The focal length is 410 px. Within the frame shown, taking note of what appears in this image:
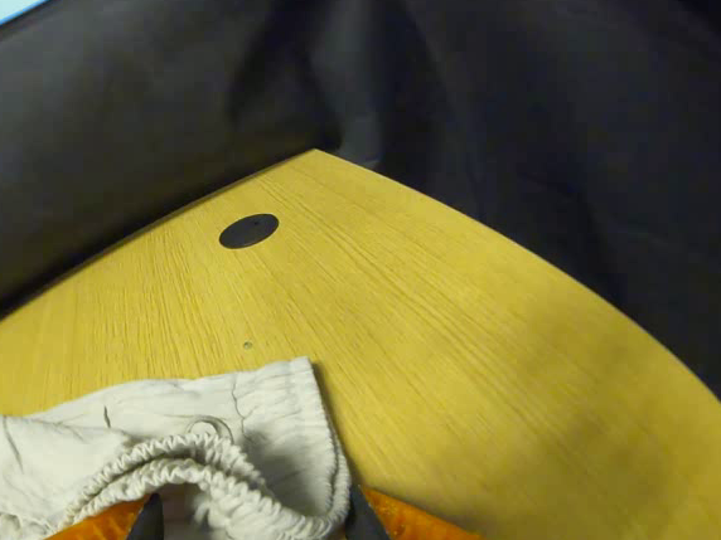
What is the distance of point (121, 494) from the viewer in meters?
0.097

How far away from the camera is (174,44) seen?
287 millimetres

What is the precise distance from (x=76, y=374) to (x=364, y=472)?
0.200 meters

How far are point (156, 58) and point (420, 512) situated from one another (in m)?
0.407

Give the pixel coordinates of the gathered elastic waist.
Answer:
(219, 475)

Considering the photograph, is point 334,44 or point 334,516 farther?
point 334,44

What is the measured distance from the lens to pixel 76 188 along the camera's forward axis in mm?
298

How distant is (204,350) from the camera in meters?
0.209

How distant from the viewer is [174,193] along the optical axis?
0.364 metres

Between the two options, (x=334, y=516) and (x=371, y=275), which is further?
(x=371, y=275)

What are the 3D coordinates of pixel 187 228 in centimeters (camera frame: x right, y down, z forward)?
(-15.1, -4.6, 33.3)

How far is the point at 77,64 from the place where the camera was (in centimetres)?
24.3

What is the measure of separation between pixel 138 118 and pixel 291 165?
0.161 metres

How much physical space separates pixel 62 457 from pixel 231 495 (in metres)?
0.112

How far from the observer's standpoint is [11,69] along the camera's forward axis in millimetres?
206

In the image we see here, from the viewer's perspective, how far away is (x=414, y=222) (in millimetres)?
279

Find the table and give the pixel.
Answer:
[509,374]

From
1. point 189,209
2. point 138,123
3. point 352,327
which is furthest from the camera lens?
point 189,209

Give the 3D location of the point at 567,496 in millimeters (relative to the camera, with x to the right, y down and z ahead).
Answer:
(91, 91, 120)
